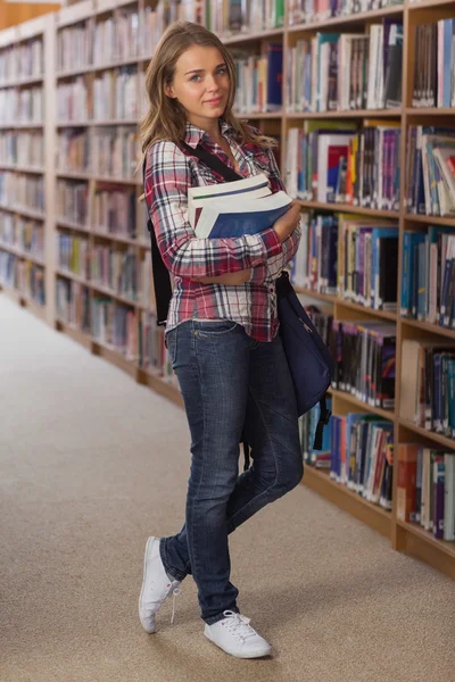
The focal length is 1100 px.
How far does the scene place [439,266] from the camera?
3.38 meters

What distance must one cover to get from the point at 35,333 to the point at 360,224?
460cm

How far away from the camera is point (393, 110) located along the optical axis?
359 cm

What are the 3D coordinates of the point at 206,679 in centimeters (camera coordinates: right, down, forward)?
(-5, 83, 269)

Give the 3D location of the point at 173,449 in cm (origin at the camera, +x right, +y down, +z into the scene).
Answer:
(-24, 49, 495)

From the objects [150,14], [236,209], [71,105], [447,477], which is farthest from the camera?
[71,105]

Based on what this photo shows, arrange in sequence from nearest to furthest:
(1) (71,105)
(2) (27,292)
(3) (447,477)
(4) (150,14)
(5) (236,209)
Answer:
(5) (236,209) < (3) (447,477) < (4) (150,14) < (1) (71,105) < (2) (27,292)

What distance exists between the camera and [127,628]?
299 cm

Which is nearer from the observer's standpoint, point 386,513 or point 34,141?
point 386,513

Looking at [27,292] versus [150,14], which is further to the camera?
[27,292]

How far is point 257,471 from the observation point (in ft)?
9.07

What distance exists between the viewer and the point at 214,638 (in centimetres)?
282

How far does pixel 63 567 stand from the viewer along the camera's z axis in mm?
3457

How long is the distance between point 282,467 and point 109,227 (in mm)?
4469

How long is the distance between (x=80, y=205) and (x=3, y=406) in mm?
2306

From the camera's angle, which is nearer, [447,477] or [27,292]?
[447,477]

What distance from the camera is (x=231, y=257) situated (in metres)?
2.42

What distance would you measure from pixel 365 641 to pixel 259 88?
266 centimetres

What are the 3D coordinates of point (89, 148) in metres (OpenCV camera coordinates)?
(-0.93, -1.30, 7.39)

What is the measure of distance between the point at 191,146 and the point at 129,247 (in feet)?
14.5

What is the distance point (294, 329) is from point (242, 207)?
0.41 m

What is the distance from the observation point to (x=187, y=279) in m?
2.52

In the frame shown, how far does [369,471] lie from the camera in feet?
12.7
